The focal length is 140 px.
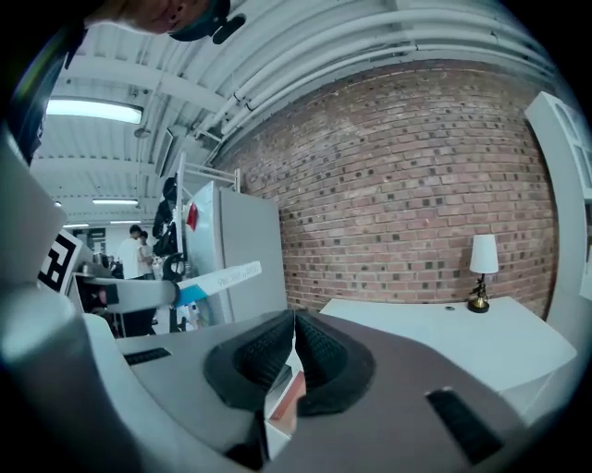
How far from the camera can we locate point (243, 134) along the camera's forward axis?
4.714 ft

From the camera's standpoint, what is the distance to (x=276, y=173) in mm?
1164

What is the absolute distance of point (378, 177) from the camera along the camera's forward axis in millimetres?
741

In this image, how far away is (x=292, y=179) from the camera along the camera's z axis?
3.526ft

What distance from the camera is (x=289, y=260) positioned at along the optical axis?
1.117 metres

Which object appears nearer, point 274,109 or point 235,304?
point 235,304

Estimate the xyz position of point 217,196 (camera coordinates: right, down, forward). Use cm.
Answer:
(-40.7, -20.4, 65.1)

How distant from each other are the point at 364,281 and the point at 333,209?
1.676 ft

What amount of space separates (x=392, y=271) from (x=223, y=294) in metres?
0.949

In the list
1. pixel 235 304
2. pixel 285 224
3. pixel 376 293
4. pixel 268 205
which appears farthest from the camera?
pixel 285 224

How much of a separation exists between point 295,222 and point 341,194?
0.401m

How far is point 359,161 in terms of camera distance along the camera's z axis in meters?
0.795

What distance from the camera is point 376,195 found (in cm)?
75.5

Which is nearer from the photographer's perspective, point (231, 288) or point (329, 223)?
point (231, 288)

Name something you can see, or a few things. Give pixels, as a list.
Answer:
- box (220, 276)

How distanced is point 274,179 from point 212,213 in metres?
0.710

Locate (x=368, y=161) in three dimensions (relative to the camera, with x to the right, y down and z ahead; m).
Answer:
(0.453, -0.472, 0.764)

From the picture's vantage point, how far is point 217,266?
62.8 cm
